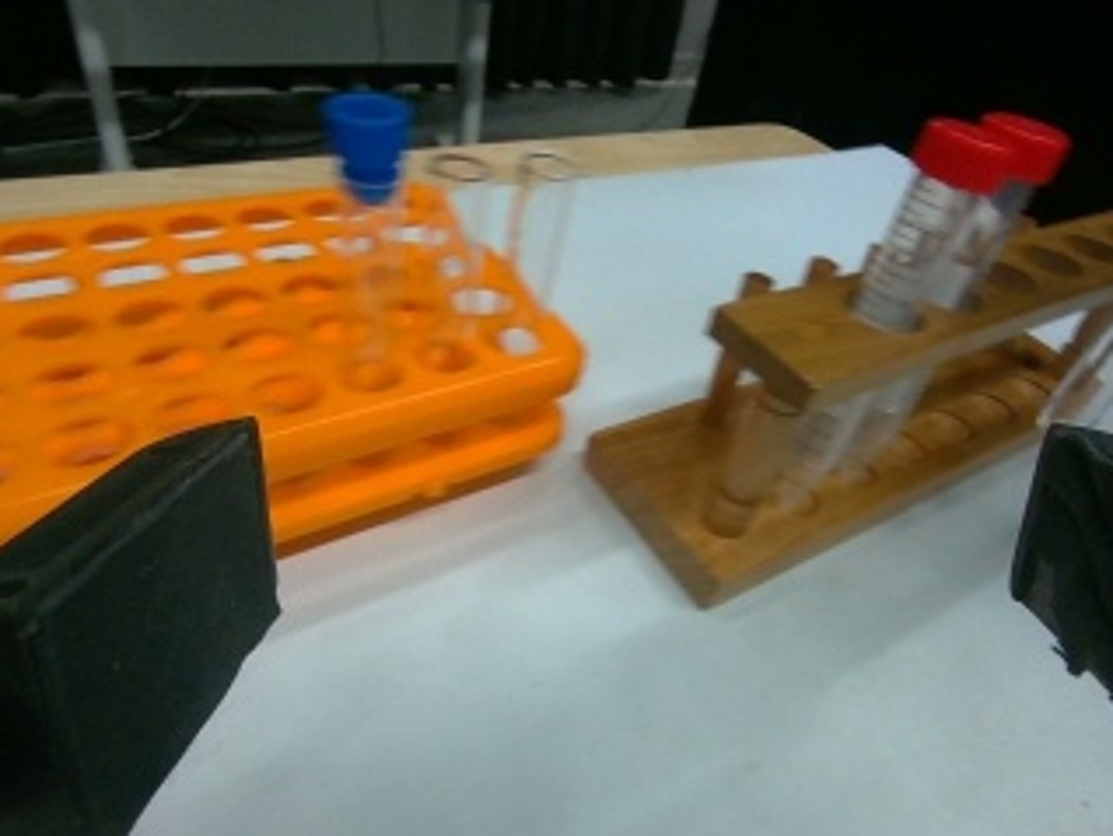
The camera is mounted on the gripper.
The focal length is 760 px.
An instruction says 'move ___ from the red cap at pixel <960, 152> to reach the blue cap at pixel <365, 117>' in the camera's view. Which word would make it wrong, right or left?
right
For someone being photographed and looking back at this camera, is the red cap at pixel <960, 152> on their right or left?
left
